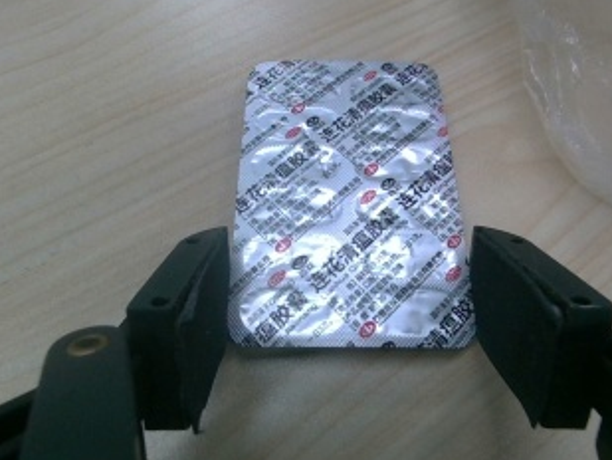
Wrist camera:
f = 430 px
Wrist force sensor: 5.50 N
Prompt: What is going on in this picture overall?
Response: A silver foil blister pack printed with Chinese characters and small red marks lies on a pale wood-grain surface. Two dark gripper fingers reach in on either side of its lower end. Part of something translucent, like a plastic bag, shows at the upper right.

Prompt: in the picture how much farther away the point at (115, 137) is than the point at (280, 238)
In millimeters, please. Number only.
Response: 37

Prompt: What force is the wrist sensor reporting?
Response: The wrist force sensor reports 5.50 N.

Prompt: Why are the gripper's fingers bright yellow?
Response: They aren't yellow; the gripper's fingers are dark, close to black.

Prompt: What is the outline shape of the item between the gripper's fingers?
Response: A rectangle with rounded corners

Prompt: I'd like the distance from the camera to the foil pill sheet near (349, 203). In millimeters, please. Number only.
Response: 95

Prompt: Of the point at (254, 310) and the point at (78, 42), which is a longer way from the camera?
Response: point at (78, 42)

